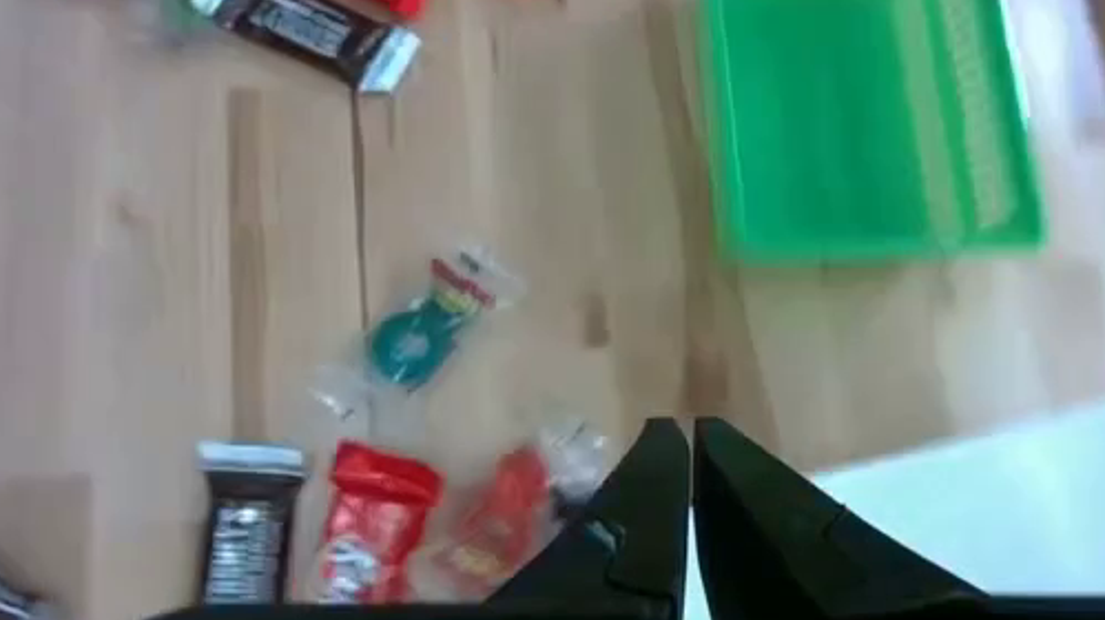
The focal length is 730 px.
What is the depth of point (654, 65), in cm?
29.7
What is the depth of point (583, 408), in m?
0.263
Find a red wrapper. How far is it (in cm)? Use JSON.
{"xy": [384, 483], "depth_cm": 24.1}
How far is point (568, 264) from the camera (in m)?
0.273
